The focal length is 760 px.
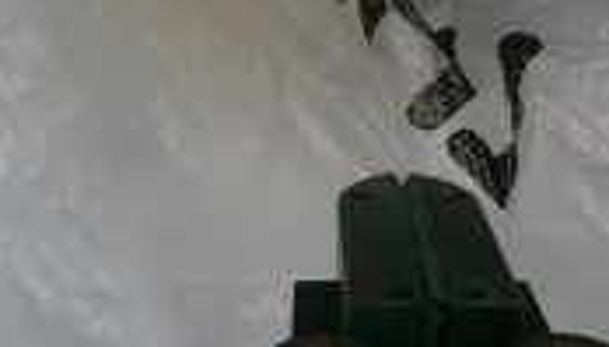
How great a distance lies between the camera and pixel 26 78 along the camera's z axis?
8.00 inches

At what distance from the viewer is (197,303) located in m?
0.174

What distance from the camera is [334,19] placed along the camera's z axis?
212 millimetres

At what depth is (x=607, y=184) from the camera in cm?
19.5

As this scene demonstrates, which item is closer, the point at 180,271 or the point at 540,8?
the point at 180,271

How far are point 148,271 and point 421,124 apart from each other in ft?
0.255

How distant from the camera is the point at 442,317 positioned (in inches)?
3.08

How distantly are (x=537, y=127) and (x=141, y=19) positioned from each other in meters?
0.112

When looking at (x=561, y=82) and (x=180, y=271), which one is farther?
(x=561, y=82)

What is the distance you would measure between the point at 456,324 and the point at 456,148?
0.398 feet

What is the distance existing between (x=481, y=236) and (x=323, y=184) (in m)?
0.101

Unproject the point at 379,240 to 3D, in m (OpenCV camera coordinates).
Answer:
(0.009, 0.008, 0.092)

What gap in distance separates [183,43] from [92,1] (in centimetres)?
2.9

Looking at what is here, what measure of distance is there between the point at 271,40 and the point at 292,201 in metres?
0.050

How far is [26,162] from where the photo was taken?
0.627ft

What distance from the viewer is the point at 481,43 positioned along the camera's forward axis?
21.0 cm

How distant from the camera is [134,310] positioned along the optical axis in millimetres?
173

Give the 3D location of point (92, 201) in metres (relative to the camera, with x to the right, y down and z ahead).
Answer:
(-0.051, 0.007, 0.187)

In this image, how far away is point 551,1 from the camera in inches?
8.44

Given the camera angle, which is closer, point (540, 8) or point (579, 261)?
point (579, 261)

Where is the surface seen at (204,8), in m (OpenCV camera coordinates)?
(-0.028, -0.046, 0.217)
